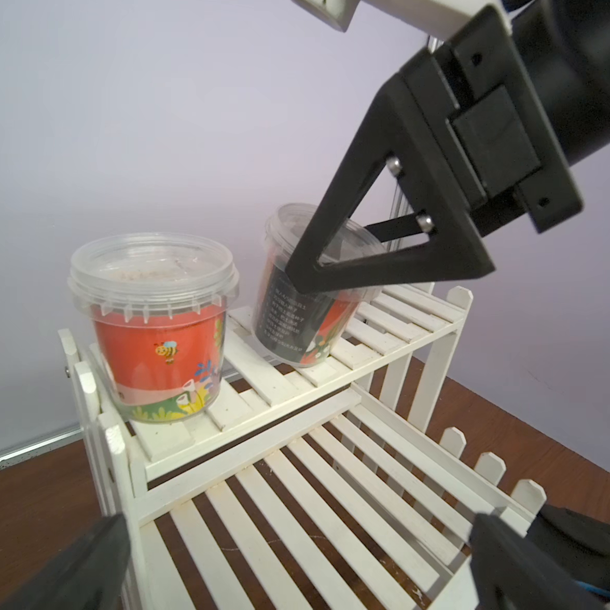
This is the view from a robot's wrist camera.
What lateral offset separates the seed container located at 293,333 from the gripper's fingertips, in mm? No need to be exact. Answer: 3 right
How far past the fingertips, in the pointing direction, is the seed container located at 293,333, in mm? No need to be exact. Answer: 103
